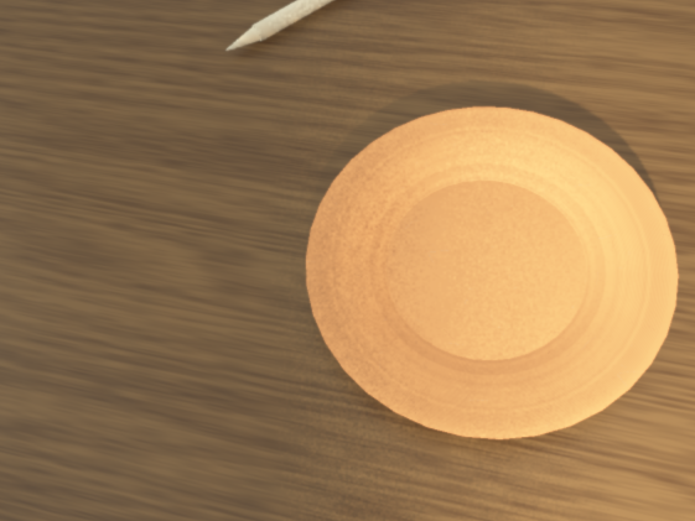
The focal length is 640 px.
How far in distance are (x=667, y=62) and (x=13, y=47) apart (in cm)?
40.2

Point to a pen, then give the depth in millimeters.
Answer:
(312, 1), 395 millimeters

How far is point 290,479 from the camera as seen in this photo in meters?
0.282

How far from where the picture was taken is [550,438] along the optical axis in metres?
0.274

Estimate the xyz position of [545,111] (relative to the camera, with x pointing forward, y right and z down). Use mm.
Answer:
(347, 109, -82)

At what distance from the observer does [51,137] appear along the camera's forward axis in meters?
0.385

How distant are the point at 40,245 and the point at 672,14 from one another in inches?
14.96

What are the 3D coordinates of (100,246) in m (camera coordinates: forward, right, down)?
(0.348, -0.130, -0.007)

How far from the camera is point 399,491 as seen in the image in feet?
0.898

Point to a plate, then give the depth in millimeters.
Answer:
[492, 272], 306 millimeters

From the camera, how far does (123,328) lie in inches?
12.80

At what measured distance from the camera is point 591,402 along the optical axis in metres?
0.262

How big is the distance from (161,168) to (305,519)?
0.203m

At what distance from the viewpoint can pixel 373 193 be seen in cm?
32.5

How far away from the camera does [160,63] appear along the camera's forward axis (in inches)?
15.77
